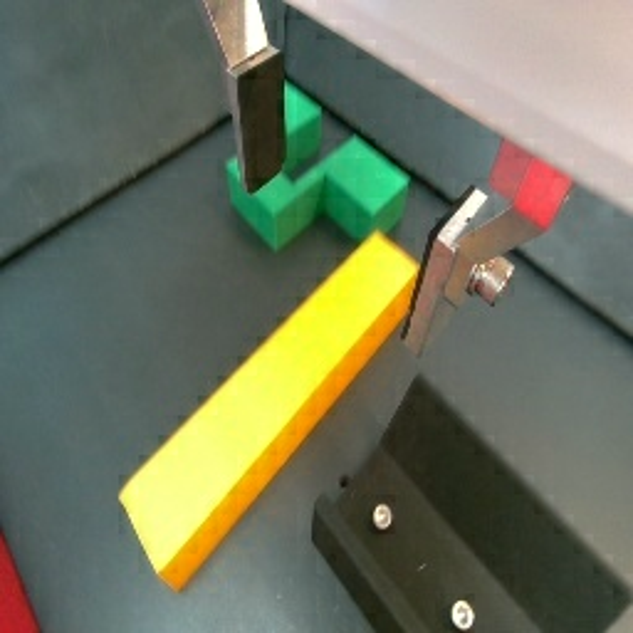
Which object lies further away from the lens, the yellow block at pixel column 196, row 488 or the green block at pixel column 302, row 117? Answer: The green block
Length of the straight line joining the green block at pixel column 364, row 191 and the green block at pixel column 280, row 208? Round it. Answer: 7 cm
